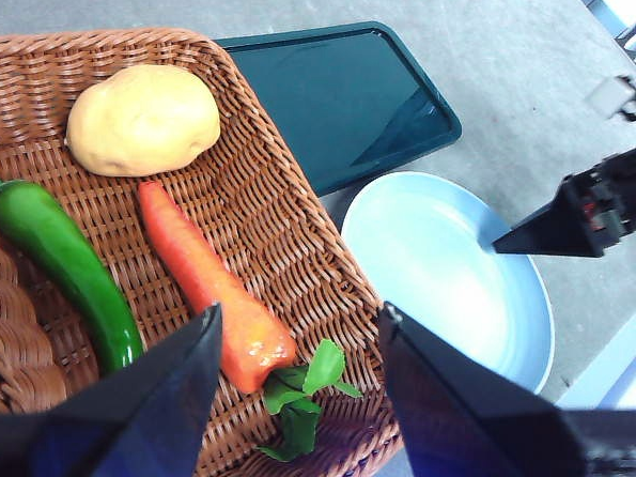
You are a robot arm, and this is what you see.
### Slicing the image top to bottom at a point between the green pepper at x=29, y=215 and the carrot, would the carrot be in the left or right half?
right

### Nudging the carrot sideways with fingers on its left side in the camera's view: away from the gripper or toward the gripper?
toward the gripper

